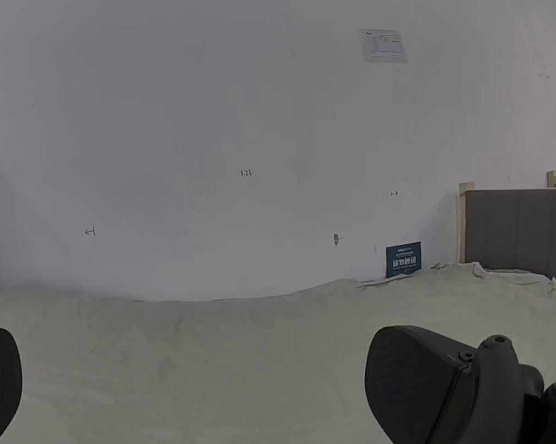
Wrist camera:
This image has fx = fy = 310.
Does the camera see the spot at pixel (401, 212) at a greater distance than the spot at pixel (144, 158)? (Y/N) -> Y
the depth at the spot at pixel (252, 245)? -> approx. 121cm
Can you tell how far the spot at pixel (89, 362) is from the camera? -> approx. 60cm
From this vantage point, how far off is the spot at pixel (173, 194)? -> approx. 114cm
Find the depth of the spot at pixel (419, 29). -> approx. 124cm
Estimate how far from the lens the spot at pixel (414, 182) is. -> approx. 130cm
